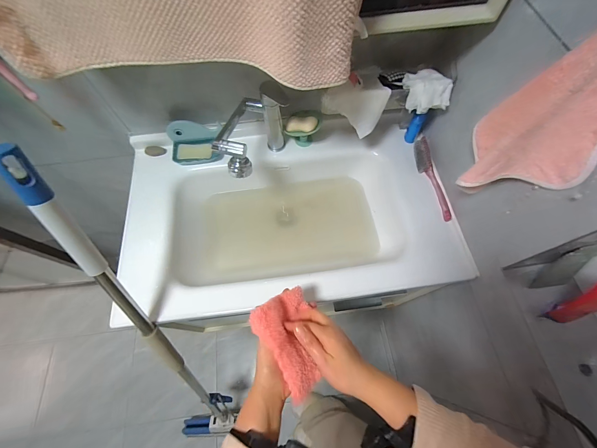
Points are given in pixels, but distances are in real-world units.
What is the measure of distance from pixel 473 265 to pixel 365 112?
1.358 feet

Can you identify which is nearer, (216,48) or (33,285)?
(216,48)

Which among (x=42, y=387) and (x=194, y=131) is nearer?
(x=194, y=131)

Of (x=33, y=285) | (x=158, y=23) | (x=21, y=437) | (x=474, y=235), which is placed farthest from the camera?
(x=33, y=285)

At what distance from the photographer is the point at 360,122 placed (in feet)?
1.970

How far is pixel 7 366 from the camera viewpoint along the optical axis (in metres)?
1.235

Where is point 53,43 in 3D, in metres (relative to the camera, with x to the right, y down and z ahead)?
(-0.356, -0.262, 0.387)

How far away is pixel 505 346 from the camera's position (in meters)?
0.538

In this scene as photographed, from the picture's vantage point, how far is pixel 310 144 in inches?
29.39

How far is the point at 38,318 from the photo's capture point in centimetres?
132.5

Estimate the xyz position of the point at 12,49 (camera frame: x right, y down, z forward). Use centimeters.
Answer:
(-38.9, -23.7, 36.1)

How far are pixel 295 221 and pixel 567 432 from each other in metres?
0.667

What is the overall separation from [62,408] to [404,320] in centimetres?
152.1

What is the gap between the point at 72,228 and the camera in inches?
14.37

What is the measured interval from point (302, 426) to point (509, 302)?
962mm

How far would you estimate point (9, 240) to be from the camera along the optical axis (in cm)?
84.4

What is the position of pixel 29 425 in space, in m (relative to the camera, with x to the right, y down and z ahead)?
(-1.136, 0.851, 1.123)

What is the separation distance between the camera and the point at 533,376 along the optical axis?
48.0 cm

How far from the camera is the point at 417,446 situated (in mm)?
313

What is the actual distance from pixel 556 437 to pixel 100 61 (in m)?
0.944

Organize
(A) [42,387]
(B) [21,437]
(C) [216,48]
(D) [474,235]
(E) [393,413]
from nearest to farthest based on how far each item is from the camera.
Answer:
(E) [393,413] → (C) [216,48] → (D) [474,235] → (B) [21,437] → (A) [42,387]

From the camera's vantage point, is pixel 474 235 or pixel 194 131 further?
pixel 194 131

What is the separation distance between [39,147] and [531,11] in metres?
1.130
